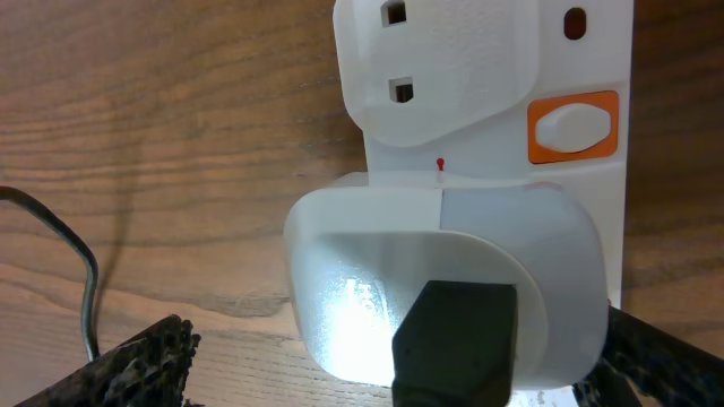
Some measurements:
the orange switch @ (574,124) depth value (inches): 3.4
up-down alignment to the white adapter @ (440,266), tool frame (inches; count down as positive): -1.2
the white adapter @ (440,266) depth from viewpoint (inches): 2.7
up-down alignment to the orange switch @ (574,124), tool frame (inches; positive means down): -2.0
the orange switch @ (574,124) L/R: right
the white adapter @ (440,266) lateral offset from jaws (inches; use signs: + is left): -0.6
